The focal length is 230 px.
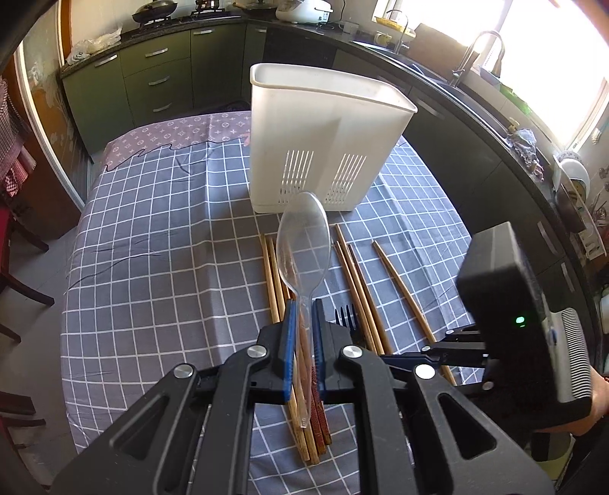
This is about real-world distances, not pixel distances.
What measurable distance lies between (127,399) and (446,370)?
33.8cm

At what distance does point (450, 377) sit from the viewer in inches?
7.89

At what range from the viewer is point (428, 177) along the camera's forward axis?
0.377 meters

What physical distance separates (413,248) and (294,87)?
0.238 m

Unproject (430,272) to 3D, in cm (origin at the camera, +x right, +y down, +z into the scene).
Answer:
(16.6, 3.0, 27.1)

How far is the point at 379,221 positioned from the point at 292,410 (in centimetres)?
24.2

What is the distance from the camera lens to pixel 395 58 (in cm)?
84.2

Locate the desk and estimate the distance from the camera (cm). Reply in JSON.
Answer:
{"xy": [152, 228], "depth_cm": 23.1}

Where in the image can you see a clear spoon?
(303,243)

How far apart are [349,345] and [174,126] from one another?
1.403ft

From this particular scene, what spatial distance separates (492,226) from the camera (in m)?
0.620

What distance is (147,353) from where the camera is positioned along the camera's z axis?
0.553ft

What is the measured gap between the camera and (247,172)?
0.973 ft

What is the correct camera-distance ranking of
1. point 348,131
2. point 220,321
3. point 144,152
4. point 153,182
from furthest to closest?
point 144,152, point 153,182, point 220,321, point 348,131

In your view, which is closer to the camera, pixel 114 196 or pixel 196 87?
pixel 114 196

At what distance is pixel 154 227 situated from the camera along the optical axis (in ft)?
0.762

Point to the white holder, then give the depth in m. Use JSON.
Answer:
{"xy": [323, 141], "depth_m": 0.183}

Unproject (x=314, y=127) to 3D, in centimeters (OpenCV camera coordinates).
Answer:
(1.0, -9.7, 16.9)

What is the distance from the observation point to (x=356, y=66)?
726 millimetres

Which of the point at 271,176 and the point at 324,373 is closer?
the point at 324,373
